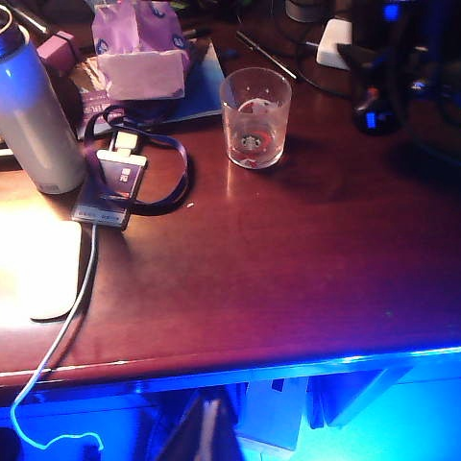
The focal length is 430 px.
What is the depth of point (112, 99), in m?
0.553
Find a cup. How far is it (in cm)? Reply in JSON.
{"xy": [255, 93], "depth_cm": 51.2}
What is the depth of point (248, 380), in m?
0.439
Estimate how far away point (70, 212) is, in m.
0.501
